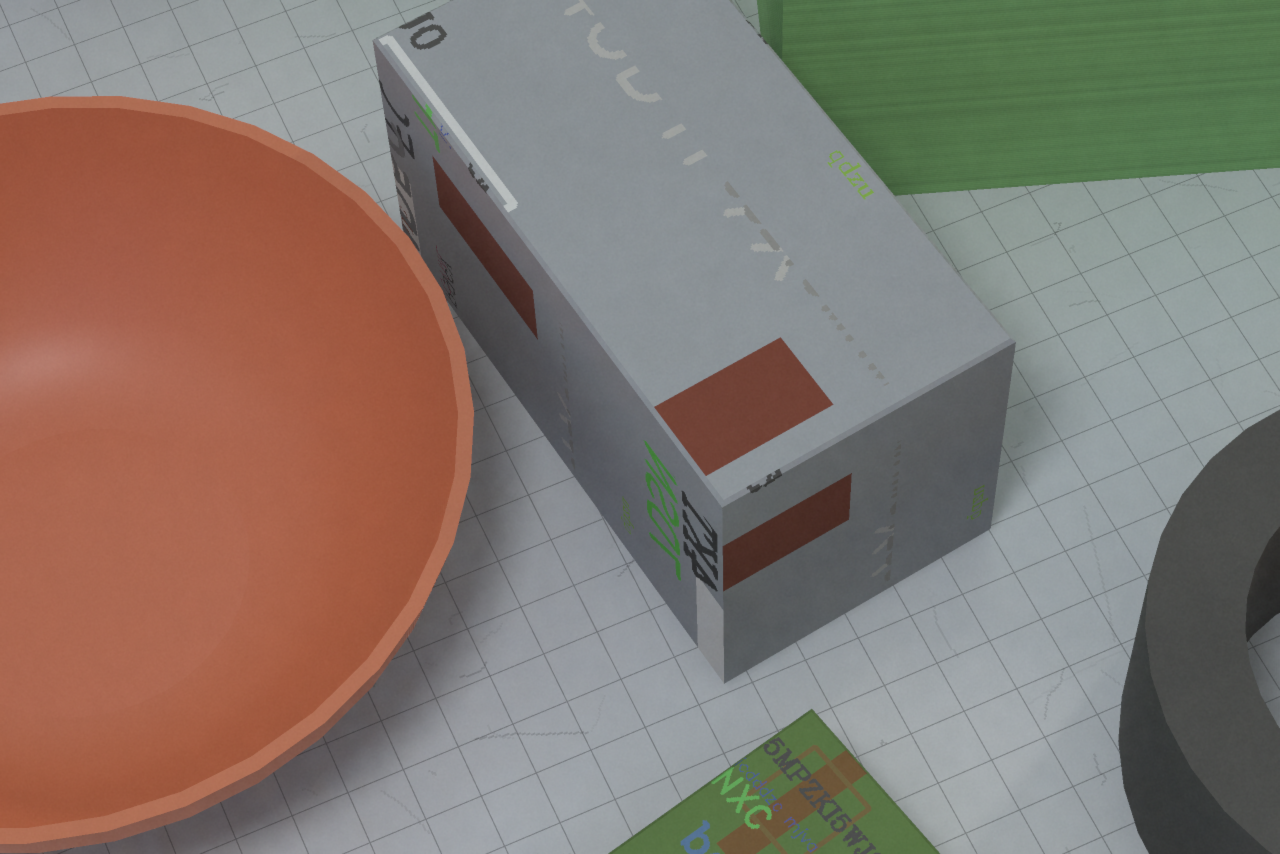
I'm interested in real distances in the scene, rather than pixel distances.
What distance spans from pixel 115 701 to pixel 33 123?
0.118 m

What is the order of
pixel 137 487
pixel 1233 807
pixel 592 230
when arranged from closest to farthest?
pixel 1233 807 → pixel 592 230 → pixel 137 487

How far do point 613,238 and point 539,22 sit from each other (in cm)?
5.4

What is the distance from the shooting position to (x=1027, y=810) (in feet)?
2.005

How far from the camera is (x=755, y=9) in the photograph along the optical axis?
2.344 feet

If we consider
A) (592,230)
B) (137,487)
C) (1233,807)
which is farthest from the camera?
(137,487)

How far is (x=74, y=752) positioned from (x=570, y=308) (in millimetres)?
132

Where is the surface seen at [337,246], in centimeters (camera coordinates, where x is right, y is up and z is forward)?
(-6.0, 3.6, 63.6)

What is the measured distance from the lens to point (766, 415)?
1.887 feet

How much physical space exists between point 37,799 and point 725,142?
0.593 ft

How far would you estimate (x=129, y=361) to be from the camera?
2.167 ft

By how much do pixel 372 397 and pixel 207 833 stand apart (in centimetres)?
9.2

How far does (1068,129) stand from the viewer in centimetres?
67.0

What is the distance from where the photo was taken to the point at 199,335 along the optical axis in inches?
25.89

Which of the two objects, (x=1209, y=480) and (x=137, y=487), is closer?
(x=1209, y=480)

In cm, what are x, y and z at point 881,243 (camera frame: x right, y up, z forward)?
(4.5, 3.4, 59.4)

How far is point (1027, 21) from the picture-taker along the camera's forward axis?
63.8 centimetres

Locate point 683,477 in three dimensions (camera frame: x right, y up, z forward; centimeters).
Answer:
(0.8, -0.9, 57.9)

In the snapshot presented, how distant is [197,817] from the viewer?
24.21 inches

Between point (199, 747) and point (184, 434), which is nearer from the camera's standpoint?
point (199, 747)

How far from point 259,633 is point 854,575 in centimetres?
11.8

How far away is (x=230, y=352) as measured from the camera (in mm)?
656
